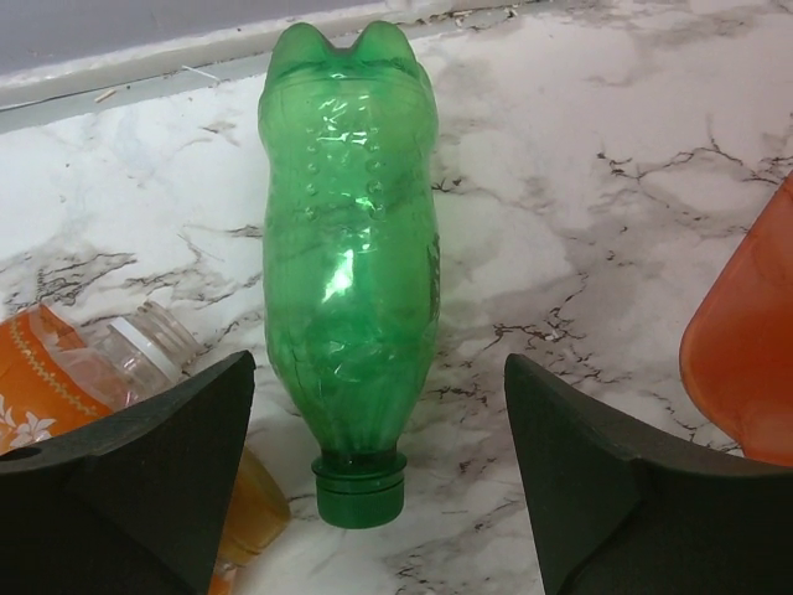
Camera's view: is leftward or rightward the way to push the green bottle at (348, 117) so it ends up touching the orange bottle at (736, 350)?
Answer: Rightward.
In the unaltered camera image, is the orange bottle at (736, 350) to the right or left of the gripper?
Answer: Right.
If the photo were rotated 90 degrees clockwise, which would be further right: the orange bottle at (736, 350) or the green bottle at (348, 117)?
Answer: The green bottle.
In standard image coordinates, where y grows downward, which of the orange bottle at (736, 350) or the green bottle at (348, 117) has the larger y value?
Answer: The orange bottle.
